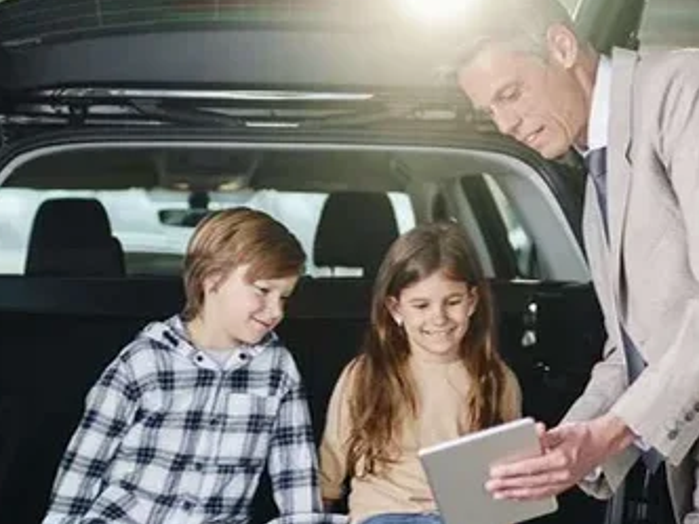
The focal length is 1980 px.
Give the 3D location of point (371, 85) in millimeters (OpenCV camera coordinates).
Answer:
(31, -257, 2894)

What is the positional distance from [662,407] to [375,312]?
70cm

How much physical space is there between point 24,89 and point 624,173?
39.0 inches

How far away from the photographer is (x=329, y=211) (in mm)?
3947

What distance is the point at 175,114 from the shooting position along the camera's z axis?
286 cm

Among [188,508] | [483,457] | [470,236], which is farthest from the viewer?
[470,236]

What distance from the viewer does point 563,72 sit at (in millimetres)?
2380

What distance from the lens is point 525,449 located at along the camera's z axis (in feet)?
7.28

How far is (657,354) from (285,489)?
619mm

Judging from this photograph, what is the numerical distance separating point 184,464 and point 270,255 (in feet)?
1.01

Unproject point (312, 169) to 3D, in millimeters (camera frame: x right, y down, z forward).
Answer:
(-76, -189, 4059)

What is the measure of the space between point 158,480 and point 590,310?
850 mm

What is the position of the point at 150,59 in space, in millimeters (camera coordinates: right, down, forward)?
(-290, -294, 2879)

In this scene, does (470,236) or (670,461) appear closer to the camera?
(670,461)

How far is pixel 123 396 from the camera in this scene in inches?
107

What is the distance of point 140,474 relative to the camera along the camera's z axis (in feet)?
8.75

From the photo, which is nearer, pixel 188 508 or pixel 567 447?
pixel 567 447

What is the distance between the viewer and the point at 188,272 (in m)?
2.74

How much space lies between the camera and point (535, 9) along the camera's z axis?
7.77ft

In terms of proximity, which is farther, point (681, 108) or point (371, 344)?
point (371, 344)

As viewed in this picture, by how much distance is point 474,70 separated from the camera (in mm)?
2371

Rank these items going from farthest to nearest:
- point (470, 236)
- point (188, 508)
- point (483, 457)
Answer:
point (470, 236)
point (188, 508)
point (483, 457)

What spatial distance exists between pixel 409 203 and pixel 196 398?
6.57 feet
